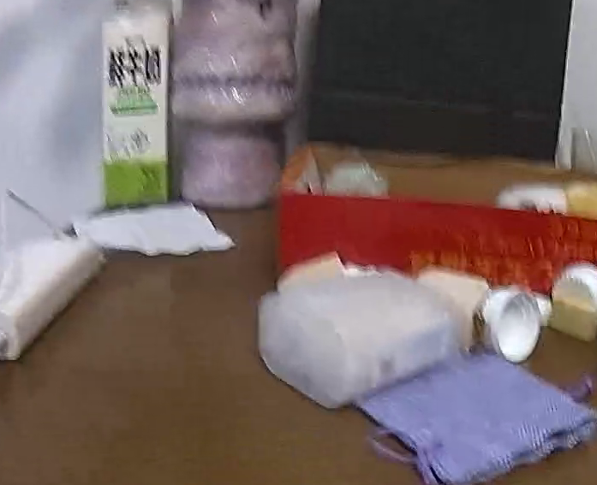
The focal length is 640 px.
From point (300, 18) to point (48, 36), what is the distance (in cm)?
33.2

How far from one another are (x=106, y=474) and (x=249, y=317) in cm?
16.4

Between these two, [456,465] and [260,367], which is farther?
[260,367]

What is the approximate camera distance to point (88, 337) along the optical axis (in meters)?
0.37

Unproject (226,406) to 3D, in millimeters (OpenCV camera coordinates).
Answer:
(-35, 77, 296)

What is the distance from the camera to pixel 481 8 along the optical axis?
591 millimetres

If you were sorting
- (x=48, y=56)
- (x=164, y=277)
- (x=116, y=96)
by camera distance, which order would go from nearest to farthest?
(x=164, y=277) < (x=116, y=96) < (x=48, y=56)

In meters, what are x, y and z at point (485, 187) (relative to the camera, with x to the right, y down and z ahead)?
(0.182, -0.058, 0.615)

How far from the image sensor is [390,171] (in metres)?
0.63

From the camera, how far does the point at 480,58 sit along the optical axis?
1.978 feet

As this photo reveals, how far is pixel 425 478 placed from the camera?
0.24 m

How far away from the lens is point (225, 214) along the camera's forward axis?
0.64 meters

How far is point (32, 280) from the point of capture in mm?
382

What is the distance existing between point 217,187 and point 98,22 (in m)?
0.29

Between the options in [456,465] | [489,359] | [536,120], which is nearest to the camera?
[456,465]

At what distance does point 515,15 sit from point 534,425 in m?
0.46

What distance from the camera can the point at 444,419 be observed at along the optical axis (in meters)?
0.27

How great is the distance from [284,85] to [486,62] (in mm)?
203

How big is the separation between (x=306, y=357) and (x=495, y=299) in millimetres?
116

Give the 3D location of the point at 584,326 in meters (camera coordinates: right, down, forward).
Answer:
(0.178, 0.049, 0.370)

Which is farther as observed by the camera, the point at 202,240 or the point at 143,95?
the point at 143,95

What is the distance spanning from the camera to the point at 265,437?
272mm

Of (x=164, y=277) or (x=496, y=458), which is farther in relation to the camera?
(x=164, y=277)
